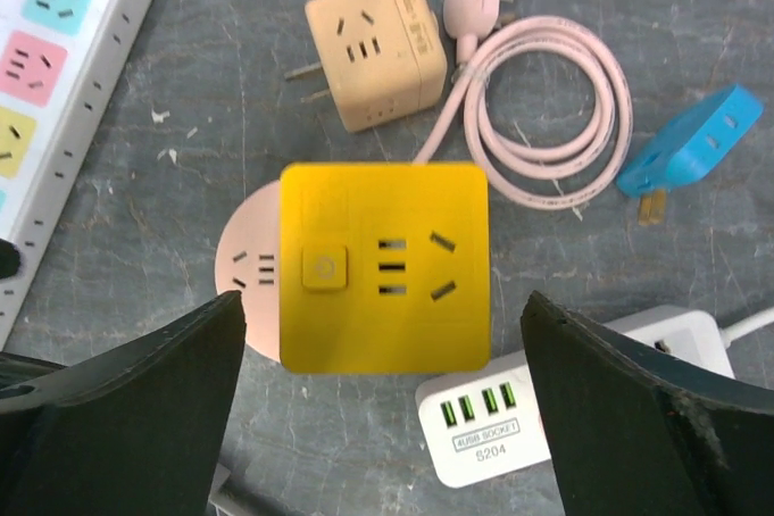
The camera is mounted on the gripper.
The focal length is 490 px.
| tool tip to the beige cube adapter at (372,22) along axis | 148 millimeters |
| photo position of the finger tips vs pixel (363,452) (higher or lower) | higher |
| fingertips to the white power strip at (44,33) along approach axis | 174 millimeters |
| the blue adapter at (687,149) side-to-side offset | 134 millimeters right |
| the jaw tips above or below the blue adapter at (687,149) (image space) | below |
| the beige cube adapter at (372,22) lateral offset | 6 millimeters left |
